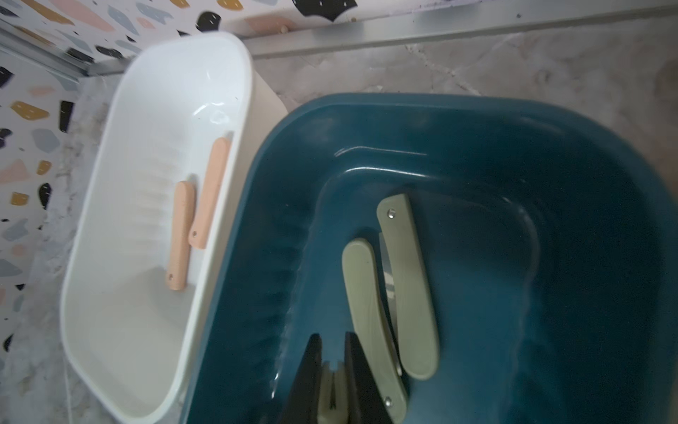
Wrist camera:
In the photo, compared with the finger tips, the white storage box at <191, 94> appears higher.
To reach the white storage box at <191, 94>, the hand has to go left.
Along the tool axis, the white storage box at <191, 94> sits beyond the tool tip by 7.6 inches.
